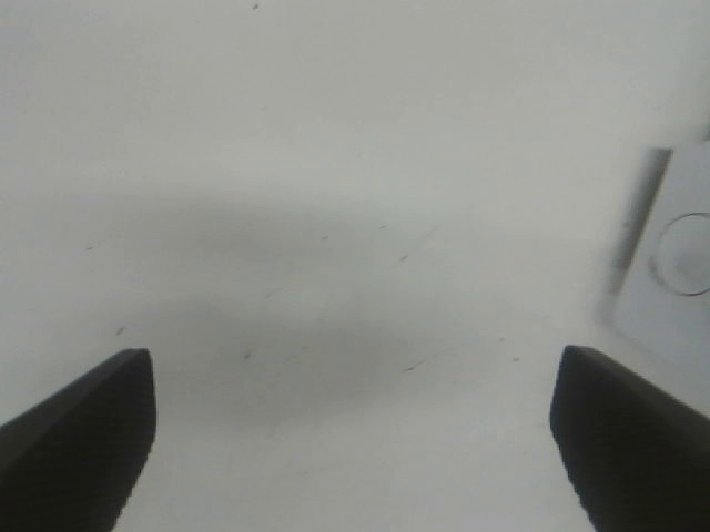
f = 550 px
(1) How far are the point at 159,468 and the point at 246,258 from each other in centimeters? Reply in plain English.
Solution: Taking depth into account, the point at 159,468 and the point at 246,258 are 10.8 centimetres apart.
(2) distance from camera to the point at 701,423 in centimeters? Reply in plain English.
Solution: The distance from the camera to the point at 701,423 is 8.6 centimetres.
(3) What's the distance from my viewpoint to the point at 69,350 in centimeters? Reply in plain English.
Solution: In this image, the depth of the point at 69,350 is roughly 22.7 centimetres.
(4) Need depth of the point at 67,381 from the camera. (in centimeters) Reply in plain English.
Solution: The point at 67,381 has a depth from the camera of 23.1 centimetres.
